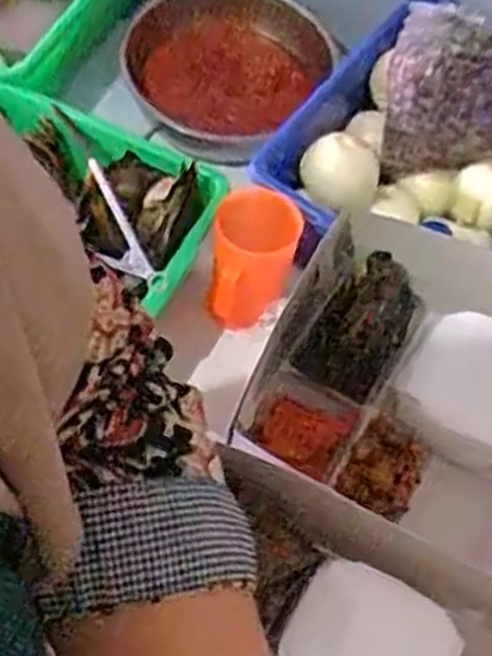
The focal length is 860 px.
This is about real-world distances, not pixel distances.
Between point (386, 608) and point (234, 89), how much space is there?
778mm

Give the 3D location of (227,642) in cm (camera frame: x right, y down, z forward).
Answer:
(-0.7, 11.7, 30.8)

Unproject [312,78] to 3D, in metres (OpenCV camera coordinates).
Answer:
(0.076, -0.295, 1.099)

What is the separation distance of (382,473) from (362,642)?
4.36 inches

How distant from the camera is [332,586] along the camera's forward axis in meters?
0.51

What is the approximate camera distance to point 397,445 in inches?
22.11

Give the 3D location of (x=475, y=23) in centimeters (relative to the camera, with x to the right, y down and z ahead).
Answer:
(22.1, -29.2, 91.6)

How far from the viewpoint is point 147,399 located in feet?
1.09

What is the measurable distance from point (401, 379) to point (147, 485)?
29.7cm

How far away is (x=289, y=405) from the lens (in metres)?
0.59

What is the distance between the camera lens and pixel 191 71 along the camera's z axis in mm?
1120

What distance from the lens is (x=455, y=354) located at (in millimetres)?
591

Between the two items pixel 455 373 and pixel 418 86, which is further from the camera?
pixel 418 86

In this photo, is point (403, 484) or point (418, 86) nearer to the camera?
point (403, 484)

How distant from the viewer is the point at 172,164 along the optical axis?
2.932 ft

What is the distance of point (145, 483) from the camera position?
1.054 feet

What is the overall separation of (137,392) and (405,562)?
24.0 cm

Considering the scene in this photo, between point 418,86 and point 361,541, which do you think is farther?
point 418,86

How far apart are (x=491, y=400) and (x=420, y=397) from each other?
0.145 ft

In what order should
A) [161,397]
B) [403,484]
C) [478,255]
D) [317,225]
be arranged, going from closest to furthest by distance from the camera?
[161,397] < [403,484] < [478,255] < [317,225]

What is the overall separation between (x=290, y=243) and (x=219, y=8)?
39.2 cm

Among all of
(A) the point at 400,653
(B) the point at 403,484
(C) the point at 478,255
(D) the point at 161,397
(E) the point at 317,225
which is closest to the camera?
(D) the point at 161,397

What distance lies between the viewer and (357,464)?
55.8cm
